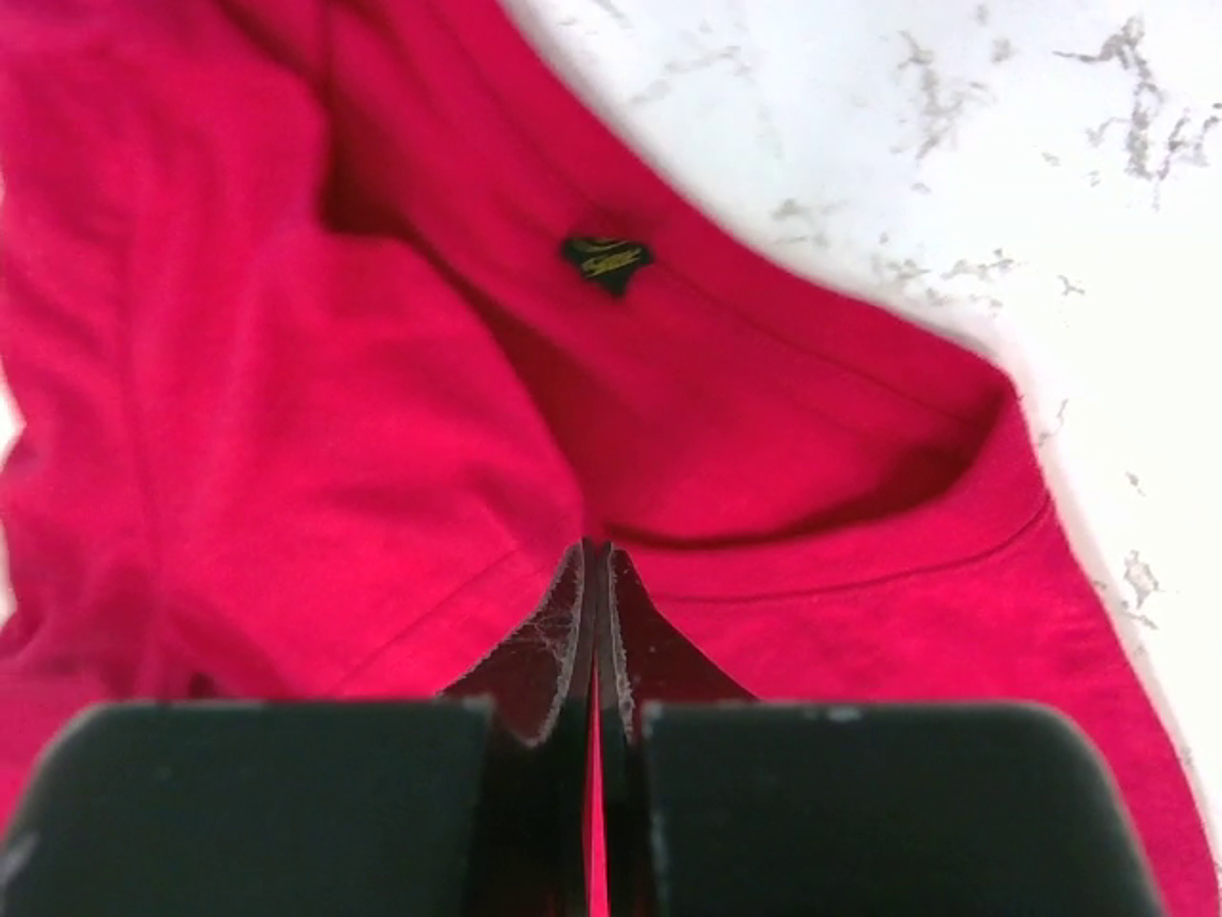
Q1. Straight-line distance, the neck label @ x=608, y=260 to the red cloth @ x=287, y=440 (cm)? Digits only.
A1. 10.3

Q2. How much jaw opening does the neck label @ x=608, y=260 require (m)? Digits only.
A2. 0.014

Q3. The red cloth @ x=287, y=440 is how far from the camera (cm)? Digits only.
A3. 19.7

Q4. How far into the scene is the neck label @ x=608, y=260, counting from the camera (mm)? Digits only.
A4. 149

